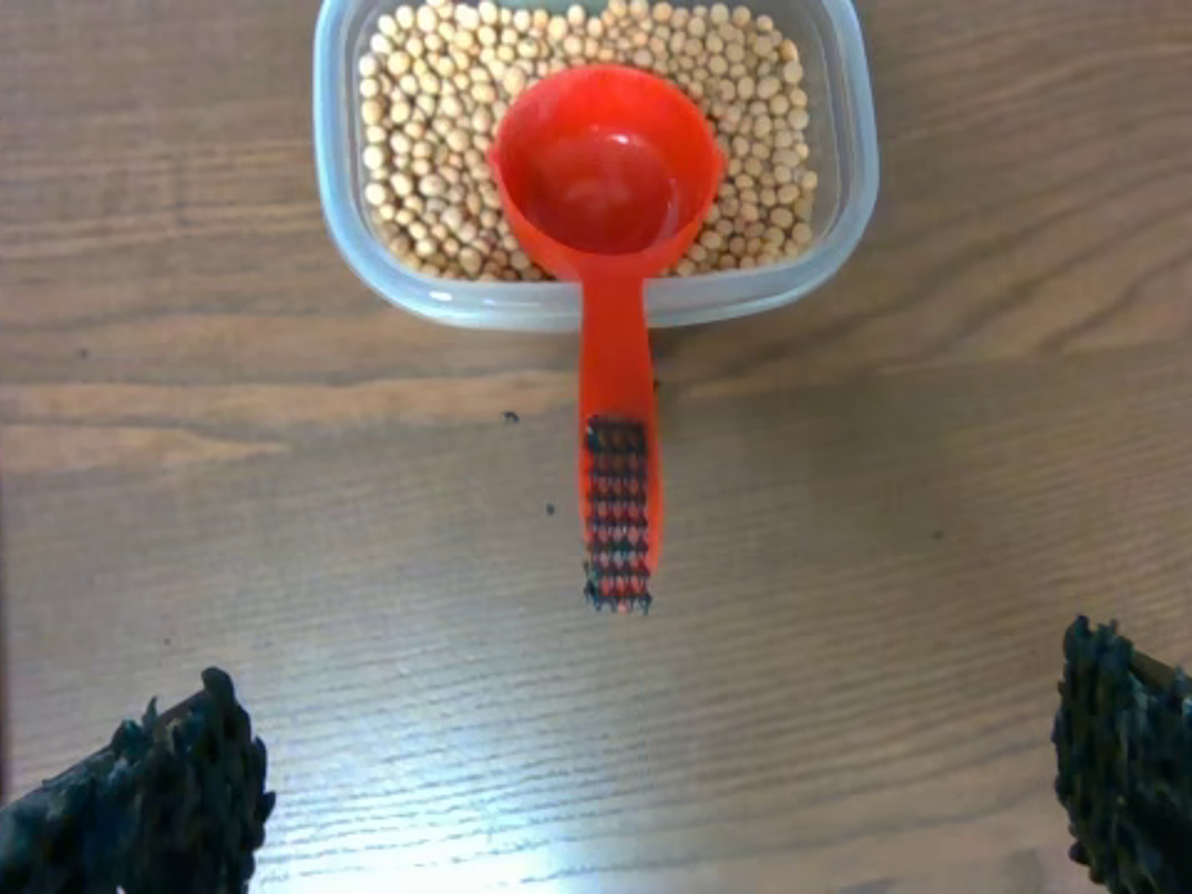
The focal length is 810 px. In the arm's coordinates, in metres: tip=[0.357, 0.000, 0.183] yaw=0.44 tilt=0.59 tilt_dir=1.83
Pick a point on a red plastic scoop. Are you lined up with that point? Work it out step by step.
Red plastic scoop: at (607, 160)
Going straight down, the gripper lands at: (567, 624)
Error right in the image ≈ 0.006 m
Error up in the image ≈ 0.140 m
Image right, in the arm's axes = (cos(yaw), sin(yaw)) = (cos(0.44), sin(0.44)) = (0.905, 0.426)
Image up, in the arm's axes = (-sin(yaw), cos(yaw)) = (-0.426, 0.905)
Move = error right × image right + error up × image up = 0.006 × (0.905, 0.426) + 0.140 × (-0.426, 0.905) = (-0.054, 0.129) m
Goal = tip + move = (0.357, 0.000) + (-0.054, 0.129) = (0.303, 0.129) m
Length of the move = √((-0.054)² + 0.129²) = 0.140 m
Lined up (within 0.02 m)? 0.140 ≥ 0.02, so no
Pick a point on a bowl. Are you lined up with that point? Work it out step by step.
Bowl: at (733, 294)
Going straight down, the gripper lands at: (567, 624)
Error right in the image ≈ 0.042 m
Error up in the image ≈ 0.096 m
Image right, in the arm's axes = (cos(yaw), sin(yaw)) = (cos(0.44), sin(0.44)) = (0.905, 0.426)
Image up, in the arm's axes = (-sin(yaw), cos(yaw)) = (-0.426, 0.905)
Move = error right × image right + error up × image up = 0.042 × (0.905, 0.426) + 0.096 × (-0.426, 0.905) = (-0.003, 0.105) m
Goal = tip + move = (0.357, 0.000) + (-0.003, 0.105) = (0.354, 0.105) m
Length of the move = √((-0.003)² + 0.105²) = 0.105 m
Lined up (within 0.02 m)? 0.105 ≥ 0.02, so no
